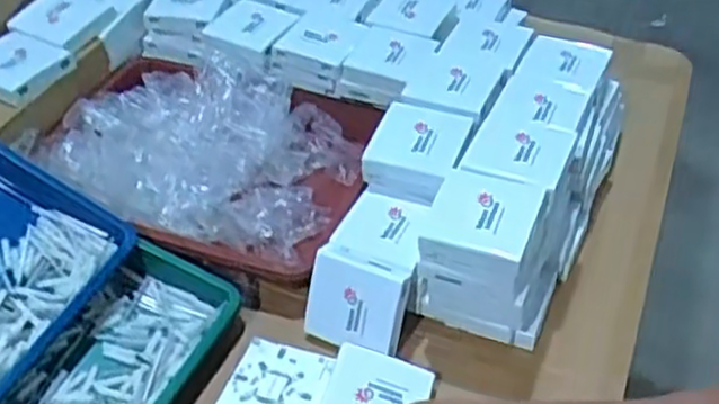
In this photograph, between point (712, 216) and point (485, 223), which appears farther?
point (712, 216)

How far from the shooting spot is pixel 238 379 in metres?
0.695

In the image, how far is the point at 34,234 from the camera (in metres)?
0.746

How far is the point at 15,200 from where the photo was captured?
0.762m

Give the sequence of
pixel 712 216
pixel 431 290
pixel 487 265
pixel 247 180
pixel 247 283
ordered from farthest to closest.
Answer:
1. pixel 712 216
2. pixel 247 180
3. pixel 247 283
4. pixel 431 290
5. pixel 487 265

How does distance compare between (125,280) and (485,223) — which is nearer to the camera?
(485,223)

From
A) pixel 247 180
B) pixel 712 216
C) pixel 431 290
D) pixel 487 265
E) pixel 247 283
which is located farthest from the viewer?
pixel 712 216

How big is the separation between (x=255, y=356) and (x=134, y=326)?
11.4 cm

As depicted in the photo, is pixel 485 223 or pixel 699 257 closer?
pixel 485 223

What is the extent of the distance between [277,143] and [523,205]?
326mm

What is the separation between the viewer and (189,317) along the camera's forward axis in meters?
0.749

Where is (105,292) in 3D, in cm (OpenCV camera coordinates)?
(-23.1, 8.2, 74.9)

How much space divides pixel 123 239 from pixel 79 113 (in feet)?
0.601

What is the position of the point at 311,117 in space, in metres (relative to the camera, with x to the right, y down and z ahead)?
(-0.053, -0.094, 0.905)

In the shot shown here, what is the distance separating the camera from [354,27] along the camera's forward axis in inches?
36.21

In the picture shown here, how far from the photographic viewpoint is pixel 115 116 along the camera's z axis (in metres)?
0.875

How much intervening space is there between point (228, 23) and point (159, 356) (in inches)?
15.77

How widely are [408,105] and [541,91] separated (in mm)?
135

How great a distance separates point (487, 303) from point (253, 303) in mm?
231

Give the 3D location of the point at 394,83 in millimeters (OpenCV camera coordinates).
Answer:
(38, -126, 859)

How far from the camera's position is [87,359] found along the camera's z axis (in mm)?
709

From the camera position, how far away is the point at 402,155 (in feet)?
2.411

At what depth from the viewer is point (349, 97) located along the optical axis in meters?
0.895
